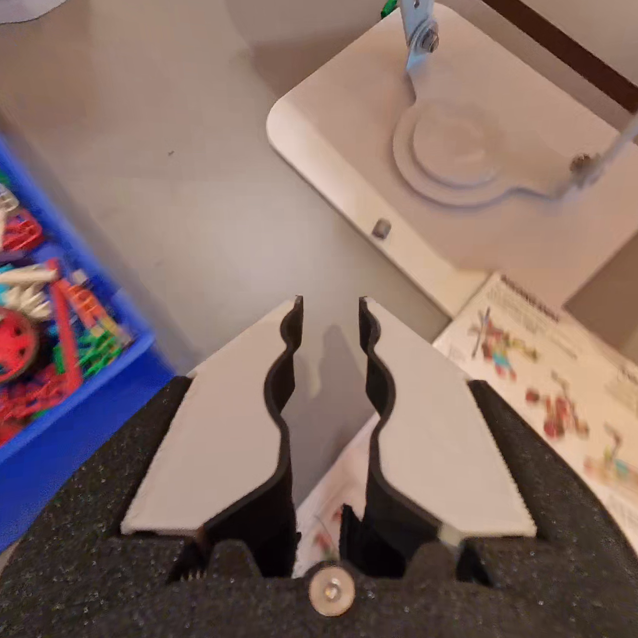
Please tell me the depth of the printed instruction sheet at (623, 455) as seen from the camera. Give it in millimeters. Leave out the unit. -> 187
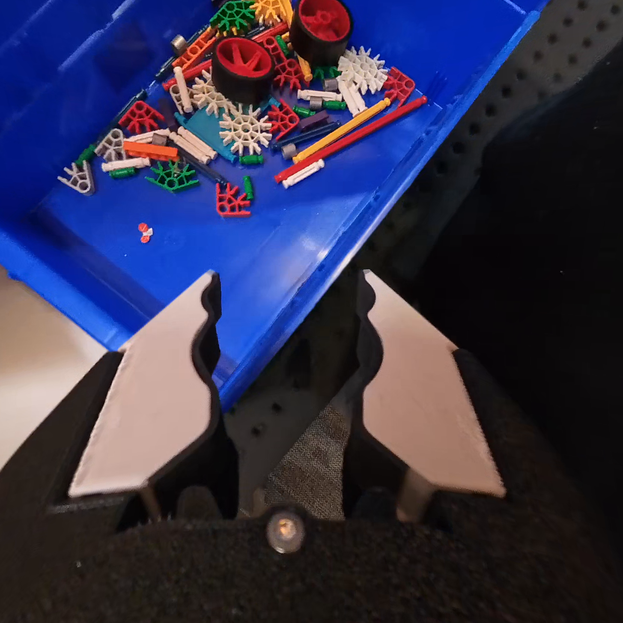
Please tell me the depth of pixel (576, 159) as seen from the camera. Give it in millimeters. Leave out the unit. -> 174
